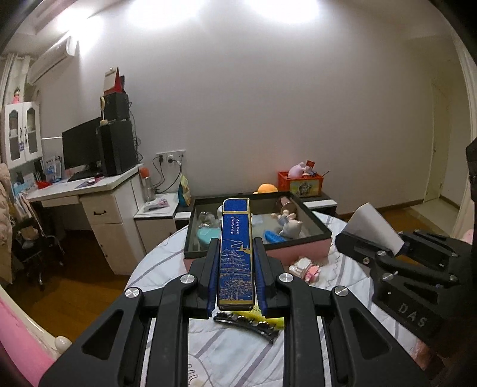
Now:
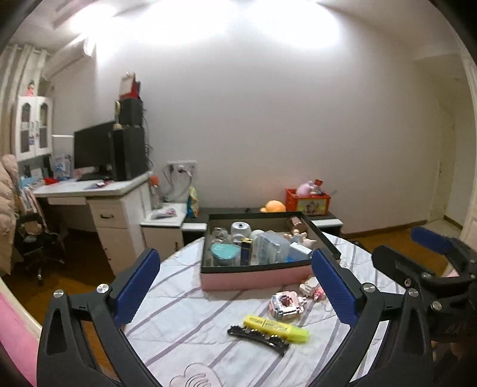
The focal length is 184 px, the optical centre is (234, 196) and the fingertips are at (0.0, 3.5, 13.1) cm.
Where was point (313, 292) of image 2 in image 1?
[304, 274]
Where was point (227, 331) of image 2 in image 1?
[213, 319]
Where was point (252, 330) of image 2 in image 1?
[239, 317]
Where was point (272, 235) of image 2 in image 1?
[259, 216]
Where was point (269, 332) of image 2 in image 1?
[256, 319]
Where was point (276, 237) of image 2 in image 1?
[262, 218]
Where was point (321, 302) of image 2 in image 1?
[313, 284]
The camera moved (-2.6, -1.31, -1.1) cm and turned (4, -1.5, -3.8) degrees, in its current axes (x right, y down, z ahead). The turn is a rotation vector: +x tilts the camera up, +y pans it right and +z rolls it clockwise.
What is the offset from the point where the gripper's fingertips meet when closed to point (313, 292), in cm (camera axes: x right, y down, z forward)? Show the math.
Same point in image 1: (304, 274)
Lens distortion: too large to triangulate
Estimated depth ≈ 27.9 cm
Right of the camera ≈ 14.5 cm
Down from the camera ≈ 17.5 cm
From the fingertips = (right, down, depth) - fingertips = (14.5, 17.5, 27.9) - (0.0, 3.5, 13.1) = (14.5, 14.0, 14.8) cm
Between the fingers? no
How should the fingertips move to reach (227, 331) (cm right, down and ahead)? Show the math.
Same point in image 1: (213, 319)
Lens distortion: too large to triangulate
Estimated depth ≈ 21.6 cm
Right of the camera ≈ -1.0 cm
Down from the camera ≈ 20.0 cm
From the fingertips = (right, down, depth) - fingertips = (-1.0, 20.0, 21.6) - (0.0, 3.5, 13.1) = (-1.0, 16.5, 8.5) cm
Between the fingers? no
